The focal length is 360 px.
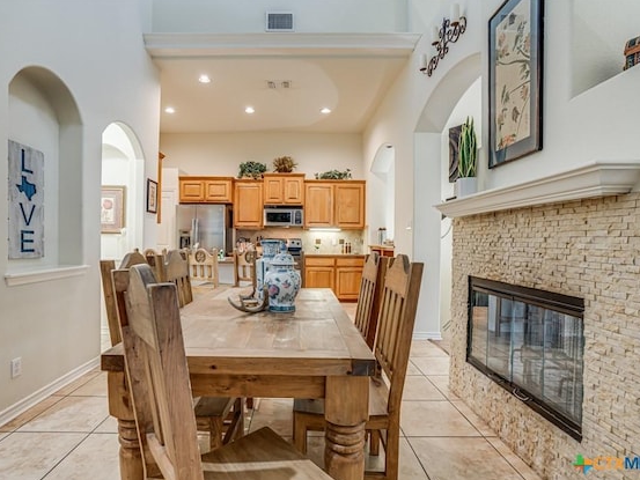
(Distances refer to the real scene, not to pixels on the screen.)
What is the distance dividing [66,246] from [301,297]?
2071 mm

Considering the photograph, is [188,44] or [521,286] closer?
[521,286]

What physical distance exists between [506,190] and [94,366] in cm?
339

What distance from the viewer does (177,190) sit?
6.35 meters

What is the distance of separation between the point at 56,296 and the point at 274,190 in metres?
4.43

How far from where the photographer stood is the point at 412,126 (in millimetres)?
4082

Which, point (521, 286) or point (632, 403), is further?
point (521, 286)

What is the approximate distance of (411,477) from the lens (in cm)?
174

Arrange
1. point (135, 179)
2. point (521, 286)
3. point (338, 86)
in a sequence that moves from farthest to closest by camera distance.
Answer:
point (338, 86) → point (135, 179) → point (521, 286)

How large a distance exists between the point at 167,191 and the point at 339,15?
393cm

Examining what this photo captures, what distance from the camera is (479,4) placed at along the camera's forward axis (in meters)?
2.66

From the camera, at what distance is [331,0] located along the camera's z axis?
4269 millimetres

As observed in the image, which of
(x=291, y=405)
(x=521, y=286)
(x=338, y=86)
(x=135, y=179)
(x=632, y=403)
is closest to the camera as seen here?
(x=632, y=403)

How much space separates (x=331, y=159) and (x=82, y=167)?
194 inches

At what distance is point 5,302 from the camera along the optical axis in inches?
82.9

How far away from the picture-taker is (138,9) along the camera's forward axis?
12.4 feet

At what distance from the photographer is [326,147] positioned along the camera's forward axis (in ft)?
23.5

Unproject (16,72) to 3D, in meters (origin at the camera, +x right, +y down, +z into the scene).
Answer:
(-1.87, -1.03, 2.16)

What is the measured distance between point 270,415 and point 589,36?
257 centimetres

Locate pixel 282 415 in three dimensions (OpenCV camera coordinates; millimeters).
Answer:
(-238, 1114, 2296)

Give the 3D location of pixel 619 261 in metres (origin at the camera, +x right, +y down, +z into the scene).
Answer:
(1.07, 0.08, 1.36)

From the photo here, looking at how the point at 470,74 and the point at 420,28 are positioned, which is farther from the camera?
the point at 420,28

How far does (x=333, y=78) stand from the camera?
4718 mm
